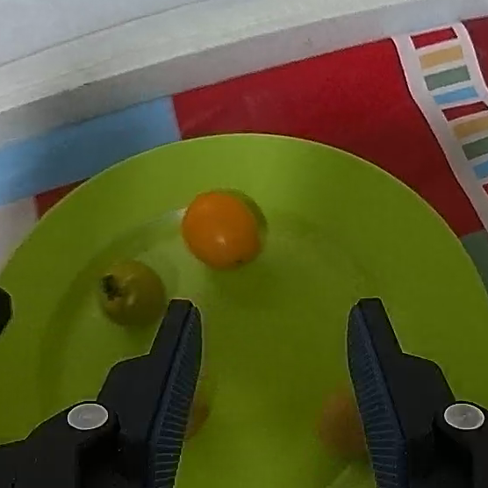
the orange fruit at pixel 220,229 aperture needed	1.4 inches
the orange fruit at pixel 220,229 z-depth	8.7 inches
